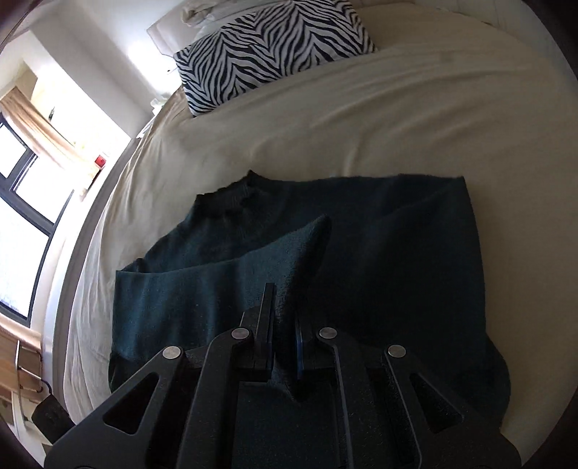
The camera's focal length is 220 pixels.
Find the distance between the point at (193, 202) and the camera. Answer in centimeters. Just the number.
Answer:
34.3
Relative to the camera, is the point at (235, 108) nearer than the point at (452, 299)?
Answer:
No.
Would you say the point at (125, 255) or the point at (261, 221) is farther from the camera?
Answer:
point at (125, 255)
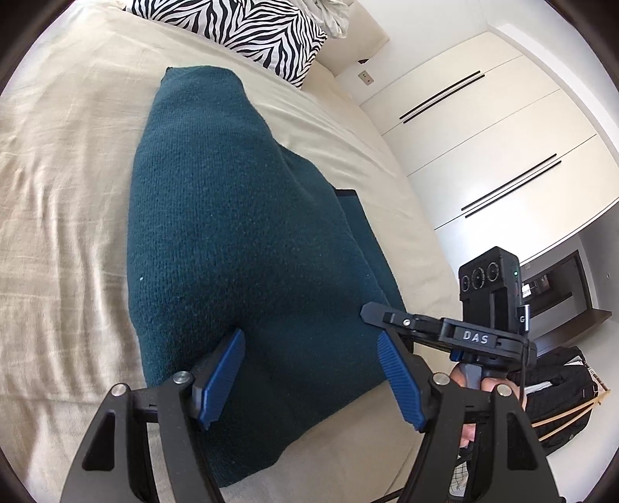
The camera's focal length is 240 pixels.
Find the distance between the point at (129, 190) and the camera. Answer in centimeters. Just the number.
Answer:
11.9
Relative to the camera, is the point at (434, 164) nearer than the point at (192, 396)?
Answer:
No.
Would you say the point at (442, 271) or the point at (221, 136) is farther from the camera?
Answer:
point at (442, 271)
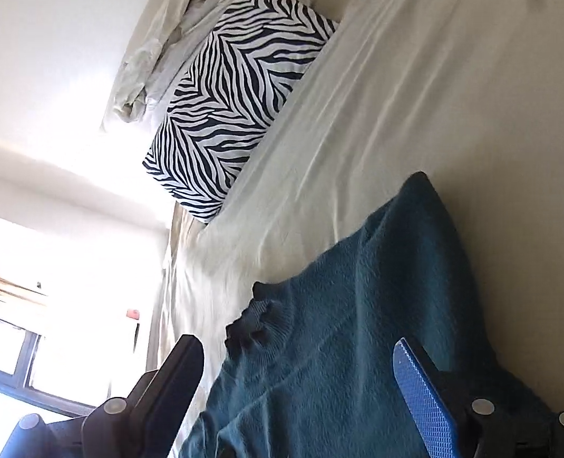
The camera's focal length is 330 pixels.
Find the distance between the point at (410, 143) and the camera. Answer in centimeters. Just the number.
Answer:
23.1
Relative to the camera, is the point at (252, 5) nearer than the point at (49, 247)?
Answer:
Yes.
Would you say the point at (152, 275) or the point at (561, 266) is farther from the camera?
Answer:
point at (152, 275)
